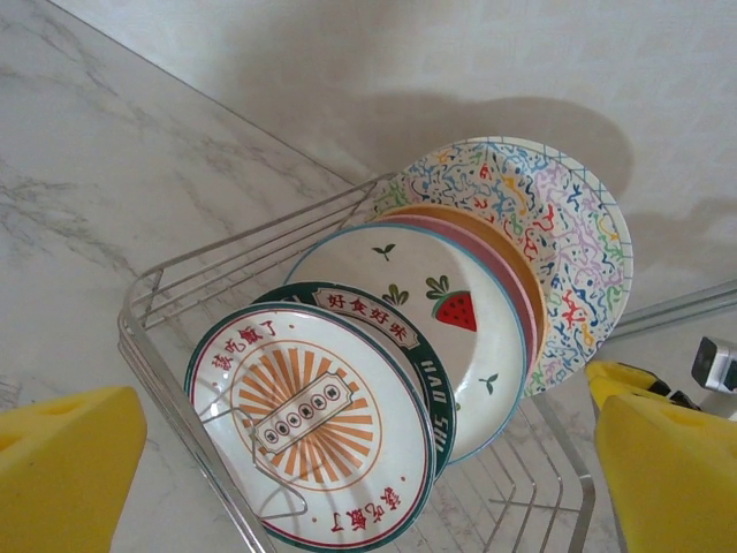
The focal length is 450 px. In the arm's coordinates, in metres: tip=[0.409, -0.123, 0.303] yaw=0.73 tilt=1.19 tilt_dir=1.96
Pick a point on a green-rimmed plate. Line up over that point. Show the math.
Green-rimmed plate: pixel (386, 309)
Going straight down, the gripper lands at: (79, 497)
Error right in the image ~ 0.108 m
Error up in the image ~ 0.106 m
Image right, in the arm's axes = (cos(yaw), sin(yaw)) = (cos(0.73), sin(0.73)) = (0.745, 0.667)
Image up, in the arm's axes = (-sin(yaw), cos(yaw)) = (-0.667, 0.745)
Move = error right * image right + error up * image up = 0.108 * (0.745, 0.667) + 0.106 * (-0.667, 0.745) = (0.010, 0.151) m
New position = tip + move = (0.409, -0.123) + (0.010, 0.151) = (0.419, 0.028) m
Distance to move = sqrt(0.010**2 + 0.151**2) = 0.151 m
Lined up to begin with (within 0.02 m)? 0.151 >= 0.02, so no
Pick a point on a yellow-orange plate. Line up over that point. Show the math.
Yellow-orange plate: pixel (483, 225)
Going straight down, the gripper lands at: (79, 497)
Error right in the image ~ 0.192 m
Error up in the image ~ 0.201 m
Image right, in the arm's axes = (cos(yaw), sin(yaw)) = (cos(0.73), sin(0.73)) = (0.745, 0.667)
Image up, in the arm's axes = (-sin(yaw), cos(yaw)) = (-0.667, 0.745)
Move = error right * image right + error up * image up = 0.192 * (0.745, 0.667) + 0.201 * (-0.667, 0.745) = (0.009, 0.278) m
New position = tip + move = (0.409, -0.123) + (0.009, 0.278) = (0.418, 0.155) m
Distance to move = sqrt(0.009**2 + 0.278**2) = 0.278 m
Lined up to begin with (within 0.02 m)? 0.278 >= 0.02, so no
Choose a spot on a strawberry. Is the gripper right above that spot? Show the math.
Strawberry: pixel (456, 310)
Going straight down, the gripper lands at: (79, 497)
Error right in the image ~ 0.185 m
Error up in the image ~ 0.133 m
Image right, in the arm's axes = (cos(yaw), sin(yaw)) = (cos(0.73), sin(0.73)) = (0.745, 0.667)
Image up, in the arm's axes = (-sin(yaw), cos(yaw)) = (-0.667, 0.745)
Move = error right * image right + error up * image up = 0.185 * (0.745, 0.667) + 0.133 * (-0.667, 0.745) = (0.049, 0.222) m
New position = tip + move = (0.409, -0.123) + (0.049, 0.222) = (0.458, 0.099) m
Distance to move = sqrt(0.049**2 + 0.222**2) = 0.227 m
Lined up (within 0.02 m)? 0.227 >= 0.02, so no
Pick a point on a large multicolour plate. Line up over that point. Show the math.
Large multicolour plate: pixel (559, 219)
Going straight down, the gripper lands at: (79, 497)
Error right in the image ~ 0.284 m
Error up in the image ~ 0.242 m
Image right, in the arm's axes = (cos(yaw), sin(yaw)) = (cos(0.73), sin(0.73)) = (0.745, 0.667)
Image up, in the arm's axes = (-sin(yaw), cos(yaw)) = (-0.667, 0.745)
Move = error right * image right + error up * image up = 0.284 * (0.745, 0.667) + 0.242 * (-0.667, 0.745) = (0.050, 0.370) m
New position = tip + move = (0.409, -0.123) + (0.050, 0.370) = (0.459, 0.247) m
Distance to move = sqrt(0.050**2 + 0.370**2) = 0.373 m
Lined up to begin with (within 0.02 m)? 0.373 >= 0.02, so no
